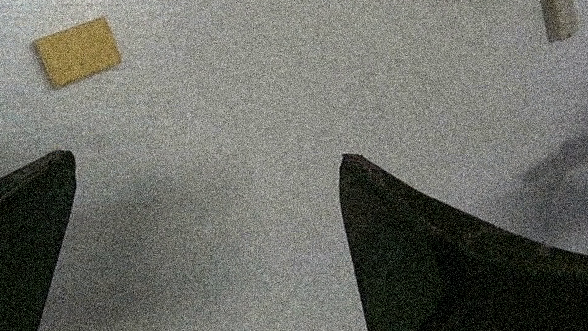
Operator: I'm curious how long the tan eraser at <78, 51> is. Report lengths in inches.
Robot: about 1.3 in
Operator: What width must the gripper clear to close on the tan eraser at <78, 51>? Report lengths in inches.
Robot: about 0.9 in
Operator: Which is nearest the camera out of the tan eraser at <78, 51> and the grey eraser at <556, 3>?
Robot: the tan eraser
